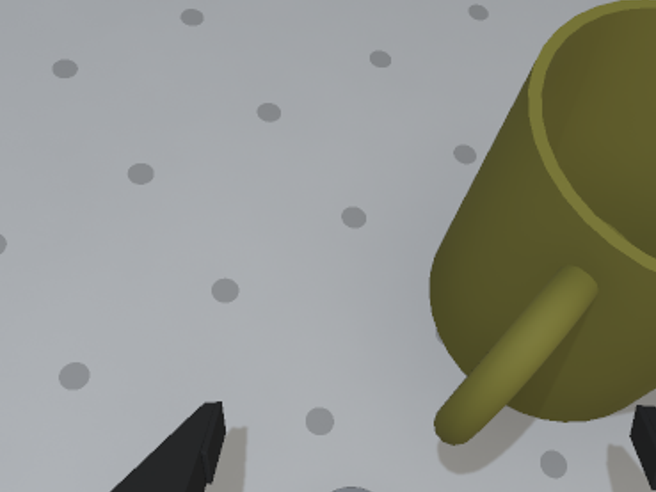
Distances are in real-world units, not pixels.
Estimate the distance that separates point [491, 292] and point [479, 333].
19 mm
How far does point [0, 484] lie from the point of view of this shot?
195 mm
What's the distance from my viewpoint to point [479, 333]?
206 mm
